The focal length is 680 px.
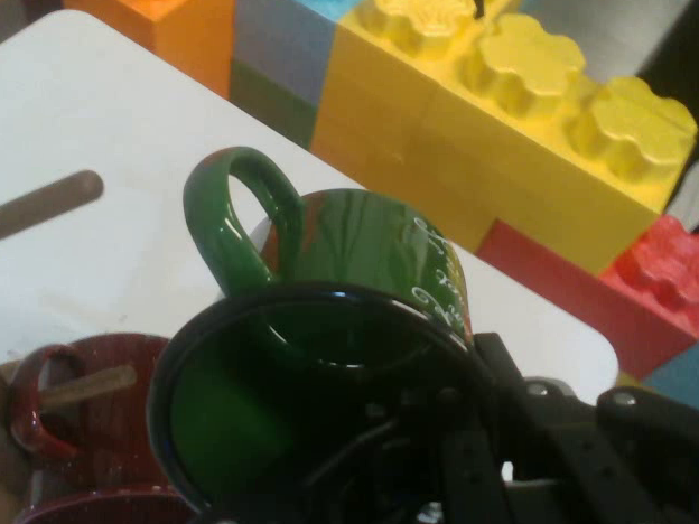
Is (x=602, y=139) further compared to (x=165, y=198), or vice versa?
(x=602, y=139)

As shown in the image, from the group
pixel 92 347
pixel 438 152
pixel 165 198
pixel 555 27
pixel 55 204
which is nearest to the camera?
pixel 55 204

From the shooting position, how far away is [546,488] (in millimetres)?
109

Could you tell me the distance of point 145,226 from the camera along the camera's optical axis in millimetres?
539

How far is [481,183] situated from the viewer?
0.91 meters

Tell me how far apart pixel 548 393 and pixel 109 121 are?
1.738ft

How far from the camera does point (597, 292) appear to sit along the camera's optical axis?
3.090 ft

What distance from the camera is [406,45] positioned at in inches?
34.19

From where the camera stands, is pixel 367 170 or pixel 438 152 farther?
pixel 367 170

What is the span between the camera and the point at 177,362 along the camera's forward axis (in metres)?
0.15

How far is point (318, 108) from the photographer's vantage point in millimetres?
985

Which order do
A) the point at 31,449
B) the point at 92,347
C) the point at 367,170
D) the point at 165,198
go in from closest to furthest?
the point at 31,449 < the point at 92,347 < the point at 165,198 < the point at 367,170

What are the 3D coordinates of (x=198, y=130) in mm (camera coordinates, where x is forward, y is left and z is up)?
(600, 133, 117)

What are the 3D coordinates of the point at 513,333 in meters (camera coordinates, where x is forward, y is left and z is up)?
(0.557, -0.134, -0.058)

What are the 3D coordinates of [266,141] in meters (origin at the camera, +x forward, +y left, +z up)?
(0.609, 0.075, 0.108)

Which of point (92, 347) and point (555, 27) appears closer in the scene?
point (92, 347)

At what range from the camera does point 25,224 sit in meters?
0.20

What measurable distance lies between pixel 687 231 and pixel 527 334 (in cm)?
55.0

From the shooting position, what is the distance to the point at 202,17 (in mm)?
882

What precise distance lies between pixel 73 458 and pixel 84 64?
1.371ft

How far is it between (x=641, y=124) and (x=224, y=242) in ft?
2.56

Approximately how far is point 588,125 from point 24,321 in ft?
2.11

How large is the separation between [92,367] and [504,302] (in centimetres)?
34.1
